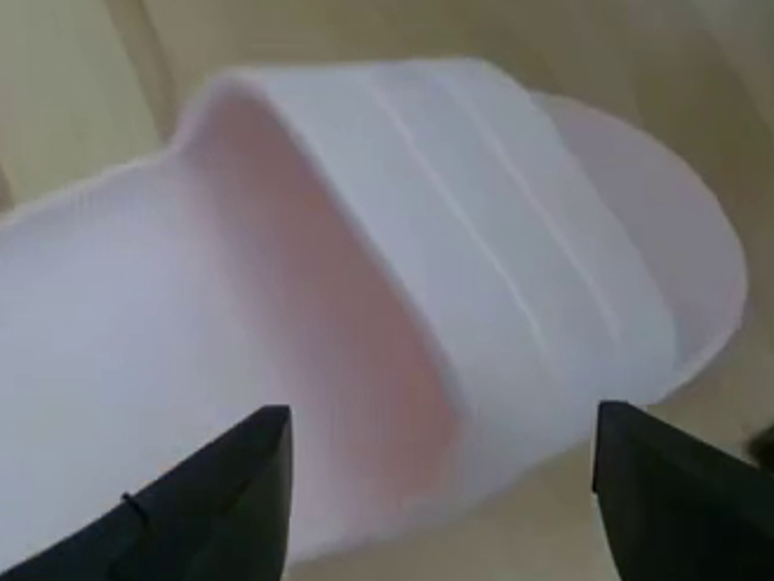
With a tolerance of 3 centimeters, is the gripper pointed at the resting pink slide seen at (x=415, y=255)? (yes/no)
yes
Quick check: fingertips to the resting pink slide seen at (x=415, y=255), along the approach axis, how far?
Estimated 0.031 meters.
